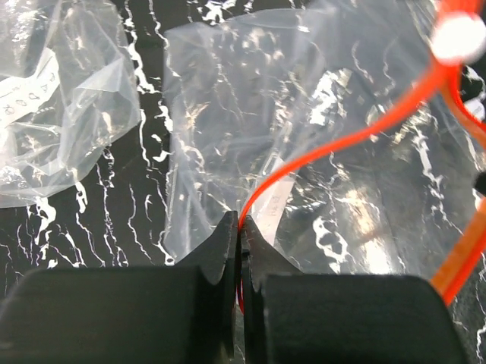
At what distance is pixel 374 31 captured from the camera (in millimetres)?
258

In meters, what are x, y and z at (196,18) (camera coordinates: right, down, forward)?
(-0.049, -0.170, 0.300)

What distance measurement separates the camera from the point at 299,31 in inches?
10.79

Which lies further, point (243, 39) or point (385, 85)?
point (243, 39)

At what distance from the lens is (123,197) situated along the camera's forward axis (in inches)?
12.42

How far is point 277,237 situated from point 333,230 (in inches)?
1.98

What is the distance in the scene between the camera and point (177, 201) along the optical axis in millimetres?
300

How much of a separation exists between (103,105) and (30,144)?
113 millimetres

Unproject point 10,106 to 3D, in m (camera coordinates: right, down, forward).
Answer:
(-0.242, -0.081, 0.304)

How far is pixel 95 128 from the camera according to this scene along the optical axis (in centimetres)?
28.3

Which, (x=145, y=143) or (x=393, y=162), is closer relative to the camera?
(x=393, y=162)

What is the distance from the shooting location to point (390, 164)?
0.253 metres

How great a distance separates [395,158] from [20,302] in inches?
10.68

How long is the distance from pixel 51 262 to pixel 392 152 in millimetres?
378

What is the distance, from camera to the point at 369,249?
0.840ft

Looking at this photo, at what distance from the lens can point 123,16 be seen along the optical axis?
321mm

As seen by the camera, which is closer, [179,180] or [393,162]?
[393,162]
